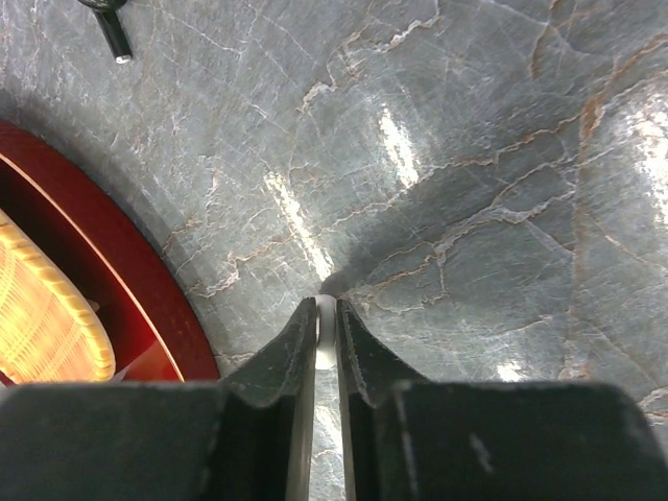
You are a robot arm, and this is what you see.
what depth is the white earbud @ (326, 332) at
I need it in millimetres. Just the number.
152
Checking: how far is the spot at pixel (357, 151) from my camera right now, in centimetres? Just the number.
12.9
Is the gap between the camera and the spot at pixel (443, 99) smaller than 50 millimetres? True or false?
False
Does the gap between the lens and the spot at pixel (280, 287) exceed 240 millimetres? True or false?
False
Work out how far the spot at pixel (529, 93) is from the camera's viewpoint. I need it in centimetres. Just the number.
10.0
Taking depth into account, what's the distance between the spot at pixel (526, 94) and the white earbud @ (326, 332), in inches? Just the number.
3.9
